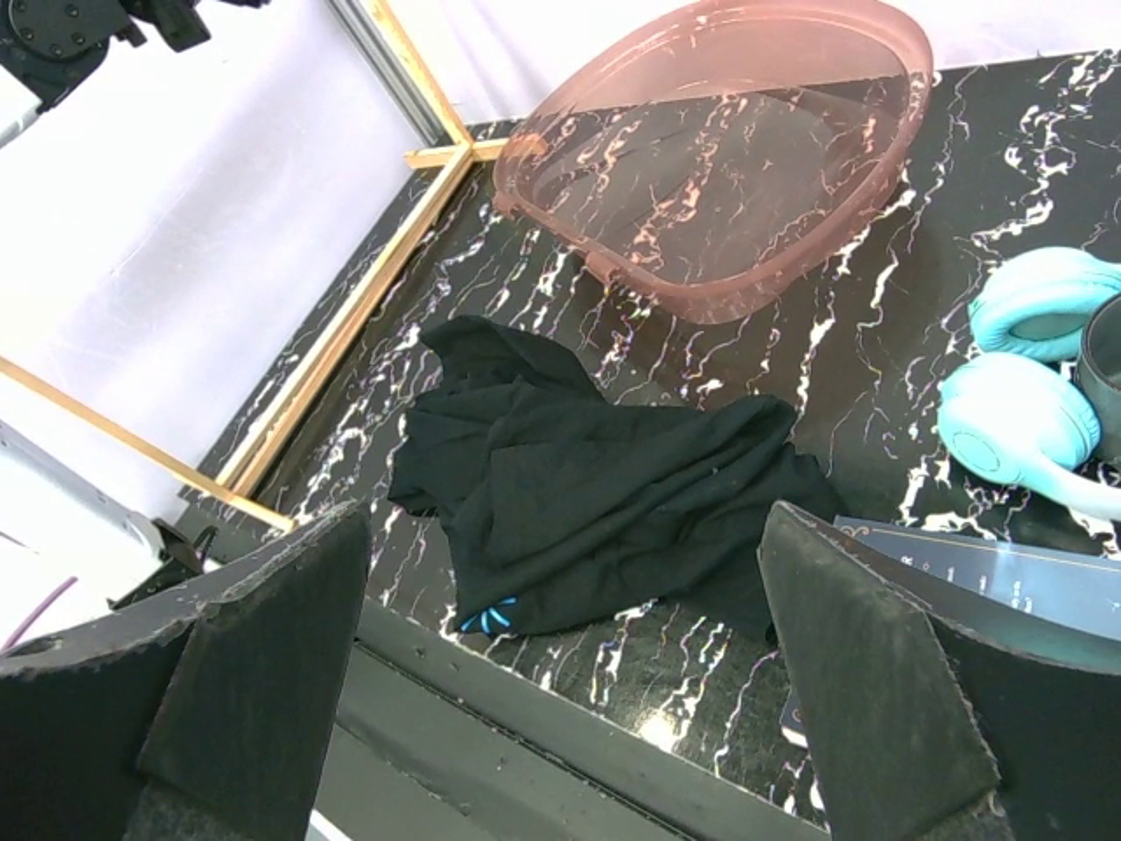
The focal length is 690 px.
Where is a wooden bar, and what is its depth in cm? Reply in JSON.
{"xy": [254, 454], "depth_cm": 81.5}
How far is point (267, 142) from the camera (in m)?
0.92
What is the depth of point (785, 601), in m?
0.13
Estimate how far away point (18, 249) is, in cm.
73.5
